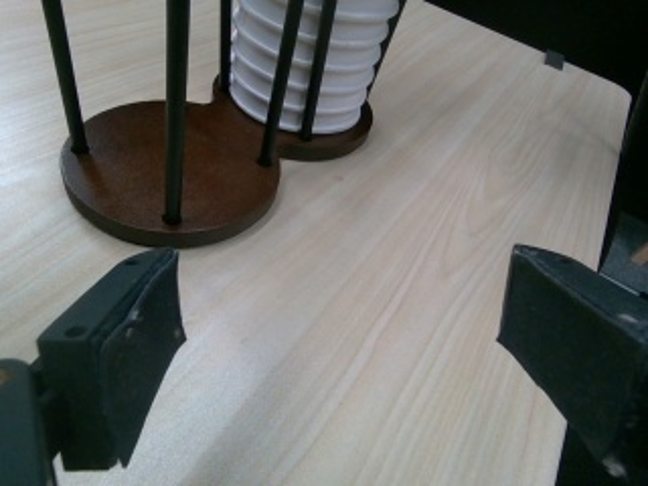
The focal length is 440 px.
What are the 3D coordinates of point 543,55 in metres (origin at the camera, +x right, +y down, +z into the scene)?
(0.248, -0.213, 0.510)

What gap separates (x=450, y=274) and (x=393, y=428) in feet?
0.30

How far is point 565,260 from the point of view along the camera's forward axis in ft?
0.31

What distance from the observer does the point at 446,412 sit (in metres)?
0.18

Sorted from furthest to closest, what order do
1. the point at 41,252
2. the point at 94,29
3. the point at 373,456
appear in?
the point at 94,29 → the point at 41,252 → the point at 373,456

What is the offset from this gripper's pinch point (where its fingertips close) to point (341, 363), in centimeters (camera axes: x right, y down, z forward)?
(0.3, 4.1, 6.5)

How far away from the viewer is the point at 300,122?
0.25m

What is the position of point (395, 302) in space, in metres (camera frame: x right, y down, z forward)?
(0.033, 0.028, 0.208)

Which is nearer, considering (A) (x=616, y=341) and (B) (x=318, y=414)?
(A) (x=616, y=341)

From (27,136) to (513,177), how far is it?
0.988ft

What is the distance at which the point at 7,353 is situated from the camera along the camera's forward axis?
14.7 cm

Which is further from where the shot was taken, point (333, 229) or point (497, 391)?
point (333, 229)

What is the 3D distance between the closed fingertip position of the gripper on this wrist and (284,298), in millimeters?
84

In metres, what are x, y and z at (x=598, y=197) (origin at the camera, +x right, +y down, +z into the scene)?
(0.196, -0.033, 0.324)

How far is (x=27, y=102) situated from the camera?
238 mm

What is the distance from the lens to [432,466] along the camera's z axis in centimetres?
16.1

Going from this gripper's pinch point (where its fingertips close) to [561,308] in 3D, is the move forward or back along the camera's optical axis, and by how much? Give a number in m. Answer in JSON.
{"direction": "back", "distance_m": 0.030}

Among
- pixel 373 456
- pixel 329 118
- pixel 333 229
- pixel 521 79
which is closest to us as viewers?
pixel 373 456

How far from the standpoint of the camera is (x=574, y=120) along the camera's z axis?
407 millimetres

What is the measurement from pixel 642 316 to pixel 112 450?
0.281 feet

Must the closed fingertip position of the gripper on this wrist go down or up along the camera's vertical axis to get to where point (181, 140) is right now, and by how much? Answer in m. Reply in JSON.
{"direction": "up", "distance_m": 0.045}

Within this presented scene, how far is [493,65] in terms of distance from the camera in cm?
44.8

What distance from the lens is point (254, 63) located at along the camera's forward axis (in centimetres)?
24.1

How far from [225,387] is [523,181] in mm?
251

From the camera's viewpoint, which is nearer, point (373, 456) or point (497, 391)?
point (373, 456)

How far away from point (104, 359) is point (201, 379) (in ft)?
0.34

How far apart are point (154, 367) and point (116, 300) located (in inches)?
0.70
